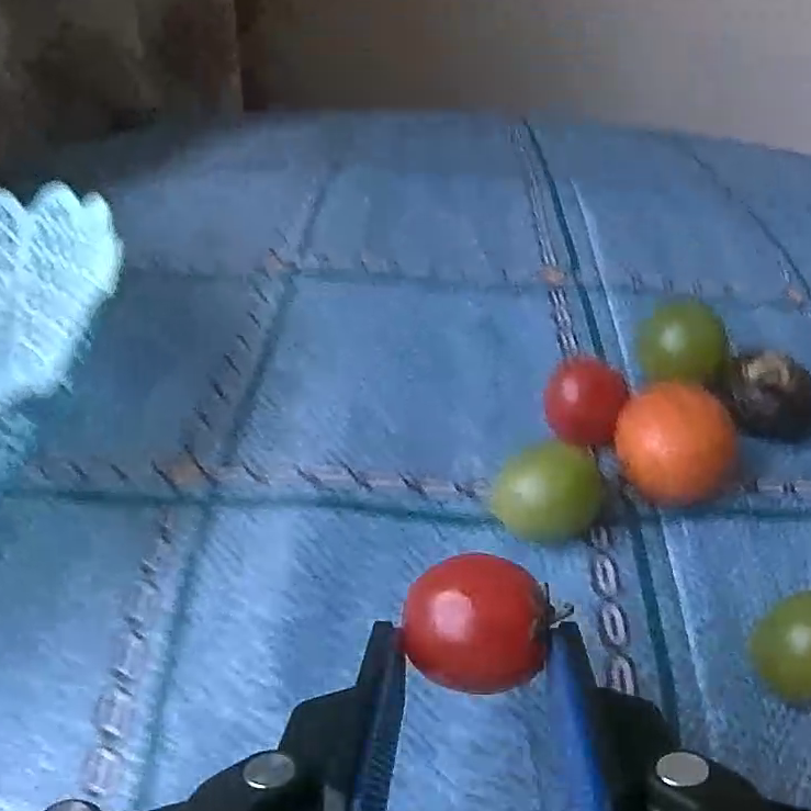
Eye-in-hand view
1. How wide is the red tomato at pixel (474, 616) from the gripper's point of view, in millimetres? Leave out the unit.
26
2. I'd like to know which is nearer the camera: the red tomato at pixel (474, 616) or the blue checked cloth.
red tomato
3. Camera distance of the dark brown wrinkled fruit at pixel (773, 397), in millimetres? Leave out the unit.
220
